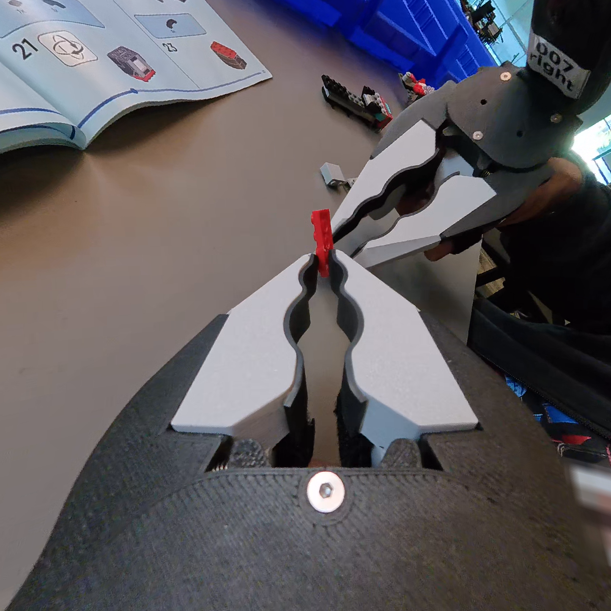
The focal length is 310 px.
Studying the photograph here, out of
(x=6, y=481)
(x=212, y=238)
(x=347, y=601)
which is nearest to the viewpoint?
(x=347, y=601)

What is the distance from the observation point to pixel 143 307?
0.449ft

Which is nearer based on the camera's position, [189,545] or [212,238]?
[189,545]

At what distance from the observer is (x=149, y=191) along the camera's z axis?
0.157m

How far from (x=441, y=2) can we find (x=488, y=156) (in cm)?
53.0

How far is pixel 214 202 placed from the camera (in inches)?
6.99

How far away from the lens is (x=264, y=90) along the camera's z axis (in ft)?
0.804

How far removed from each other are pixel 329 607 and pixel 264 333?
0.191ft

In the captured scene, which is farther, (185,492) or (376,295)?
(376,295)

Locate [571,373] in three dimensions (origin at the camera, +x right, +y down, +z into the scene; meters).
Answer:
(0.227, 0.055, 0.248)

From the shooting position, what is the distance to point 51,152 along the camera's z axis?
13.6 cm

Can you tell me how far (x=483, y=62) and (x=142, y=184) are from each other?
0.805 m

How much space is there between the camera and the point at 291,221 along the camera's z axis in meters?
0.210

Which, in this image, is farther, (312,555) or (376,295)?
(376,295)

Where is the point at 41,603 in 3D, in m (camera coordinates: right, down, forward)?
(-0.036, 0.041, 0.048)

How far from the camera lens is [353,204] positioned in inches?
7.39

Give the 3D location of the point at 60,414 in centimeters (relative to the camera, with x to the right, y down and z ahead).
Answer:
(-8.1, 3.5, 11.1)

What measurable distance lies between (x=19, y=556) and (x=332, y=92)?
0.365 meters

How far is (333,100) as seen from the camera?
1.013 feet

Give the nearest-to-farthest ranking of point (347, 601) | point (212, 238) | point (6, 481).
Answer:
point (347, 601) < point (6, 481) < point (212, 238)

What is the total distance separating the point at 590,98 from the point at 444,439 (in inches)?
8.49

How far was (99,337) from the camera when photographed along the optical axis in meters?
0.124

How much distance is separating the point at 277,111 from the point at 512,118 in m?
0.174
